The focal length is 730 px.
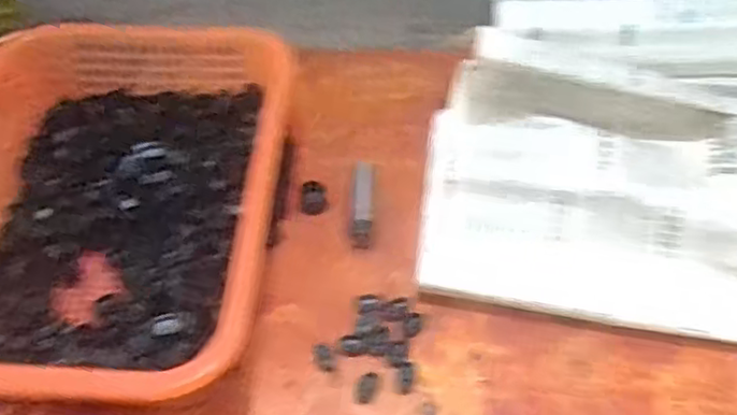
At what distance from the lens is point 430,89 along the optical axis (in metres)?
0.684

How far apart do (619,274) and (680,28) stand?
24.4 cm

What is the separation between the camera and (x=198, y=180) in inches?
23.76

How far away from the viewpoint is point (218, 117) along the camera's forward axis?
63.6 cm

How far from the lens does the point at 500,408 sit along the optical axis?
0.495 metres

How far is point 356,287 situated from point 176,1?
352mm

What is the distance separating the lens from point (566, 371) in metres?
0.507

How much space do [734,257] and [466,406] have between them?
22.5cm

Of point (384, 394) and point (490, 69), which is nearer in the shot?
point (384, 394)

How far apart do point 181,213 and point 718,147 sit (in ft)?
1.385

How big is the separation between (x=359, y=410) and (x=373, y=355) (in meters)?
0.042

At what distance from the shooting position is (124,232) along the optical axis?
0.580m

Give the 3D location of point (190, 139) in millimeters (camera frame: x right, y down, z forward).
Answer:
(-152, -58, 623)

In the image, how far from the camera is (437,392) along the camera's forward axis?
1.653 ft

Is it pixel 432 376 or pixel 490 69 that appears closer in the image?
pixel 432 376

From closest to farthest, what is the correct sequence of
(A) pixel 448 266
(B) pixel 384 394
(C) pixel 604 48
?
(B) pixel 384 394
(A) pixel 448 266
(C) pixel 604 48

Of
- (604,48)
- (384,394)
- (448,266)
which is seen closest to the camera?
(384,394)

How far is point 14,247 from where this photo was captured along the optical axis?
554 mm

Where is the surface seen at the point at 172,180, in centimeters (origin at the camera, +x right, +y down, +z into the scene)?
(-16.3, -2.3, 60.4)

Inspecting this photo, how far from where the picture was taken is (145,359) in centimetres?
48.6

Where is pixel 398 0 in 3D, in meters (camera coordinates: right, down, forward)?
(0.028, -0.194, 0.683)

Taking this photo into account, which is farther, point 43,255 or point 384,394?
point 43,255

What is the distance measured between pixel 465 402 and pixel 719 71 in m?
0.374
